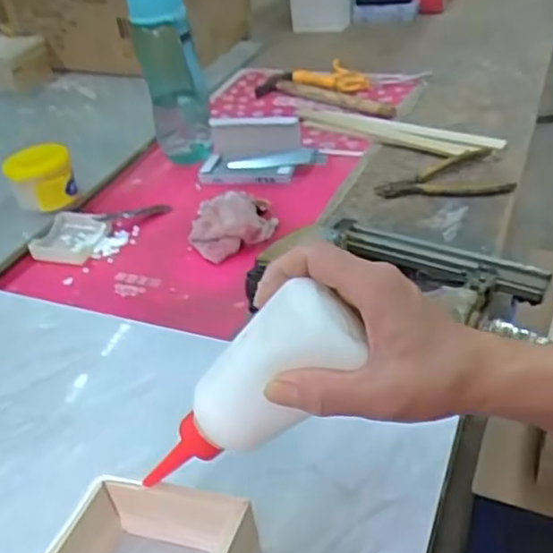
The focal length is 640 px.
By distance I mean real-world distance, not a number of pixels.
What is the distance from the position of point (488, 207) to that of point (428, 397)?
0.433m

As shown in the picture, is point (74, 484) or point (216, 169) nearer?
point (74, 484)

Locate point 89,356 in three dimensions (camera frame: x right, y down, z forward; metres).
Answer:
(-0.166, 0.071, 0.567)

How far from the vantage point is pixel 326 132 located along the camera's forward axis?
36.07 inches

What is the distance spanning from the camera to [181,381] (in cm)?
53.2

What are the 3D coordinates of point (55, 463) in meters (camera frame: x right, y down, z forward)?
(-0.168, 0.142, 0.483)

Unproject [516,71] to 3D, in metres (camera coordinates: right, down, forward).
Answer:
(0.381, -0.326, 1.013)

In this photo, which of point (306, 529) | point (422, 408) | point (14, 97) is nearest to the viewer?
point (422, 408)

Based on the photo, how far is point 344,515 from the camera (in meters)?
0.423

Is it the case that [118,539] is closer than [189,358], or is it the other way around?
[118,539]

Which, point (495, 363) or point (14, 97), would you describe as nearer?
point (495, 363)

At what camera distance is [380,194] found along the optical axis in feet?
2.488

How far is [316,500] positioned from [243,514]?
0.085m

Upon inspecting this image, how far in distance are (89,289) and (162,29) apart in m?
0.336

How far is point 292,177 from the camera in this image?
2.710 feet

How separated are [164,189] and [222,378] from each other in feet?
1.780

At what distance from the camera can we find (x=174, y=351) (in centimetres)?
56.2

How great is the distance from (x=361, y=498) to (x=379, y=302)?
0.168 m

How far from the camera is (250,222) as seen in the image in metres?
0.689

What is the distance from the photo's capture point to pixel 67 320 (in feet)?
2.003

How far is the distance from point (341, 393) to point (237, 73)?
0.945 m

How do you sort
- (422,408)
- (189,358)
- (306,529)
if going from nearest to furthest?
(422,408)
(306,529)
(189,358)

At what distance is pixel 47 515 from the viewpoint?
440 mm
